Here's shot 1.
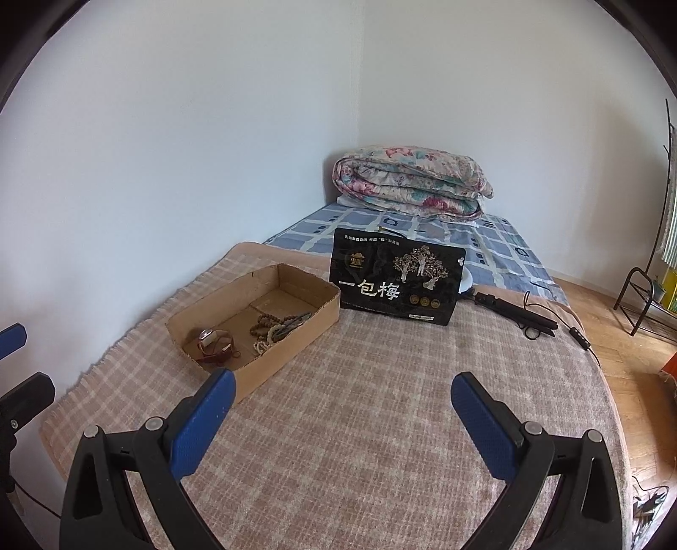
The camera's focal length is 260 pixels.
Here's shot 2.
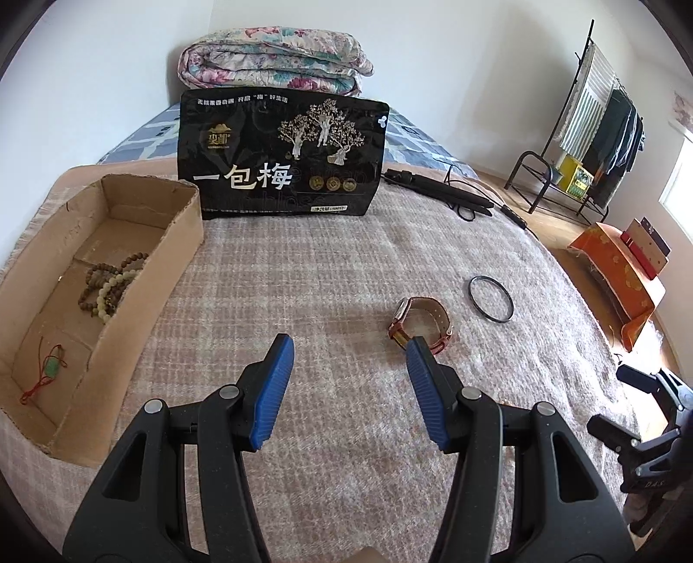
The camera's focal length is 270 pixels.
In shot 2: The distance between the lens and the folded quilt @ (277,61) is 72.8 cm.
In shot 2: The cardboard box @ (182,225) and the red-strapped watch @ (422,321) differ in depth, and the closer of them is the cardboard box.
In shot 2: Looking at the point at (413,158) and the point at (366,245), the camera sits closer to the point at (366,245).
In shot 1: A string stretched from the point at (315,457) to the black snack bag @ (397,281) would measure 32.2 cm.
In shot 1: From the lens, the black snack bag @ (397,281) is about 46.1 cm away.
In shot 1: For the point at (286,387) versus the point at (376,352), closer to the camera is the point at (286,387).
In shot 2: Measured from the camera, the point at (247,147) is 24.8 cm away.
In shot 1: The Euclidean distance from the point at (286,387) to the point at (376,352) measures 15.1 cm.
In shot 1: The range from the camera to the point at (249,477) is 22.7 cm.
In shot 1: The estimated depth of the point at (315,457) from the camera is 25.5 cm.
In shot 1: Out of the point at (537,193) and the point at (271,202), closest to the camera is the point at (271,202).
